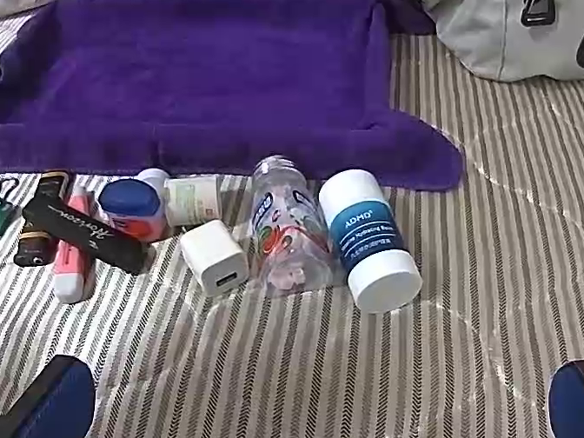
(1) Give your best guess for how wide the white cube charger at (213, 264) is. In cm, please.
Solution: The white cube charger at (213, 264): about 2.9 centimeters.
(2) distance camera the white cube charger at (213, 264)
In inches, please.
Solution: Around 10.6 inches.
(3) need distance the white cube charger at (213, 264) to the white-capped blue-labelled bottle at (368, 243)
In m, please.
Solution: Best guess: 0.080 meters.
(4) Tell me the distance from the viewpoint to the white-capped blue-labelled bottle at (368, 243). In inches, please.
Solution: Estimated at 10.4 inches.
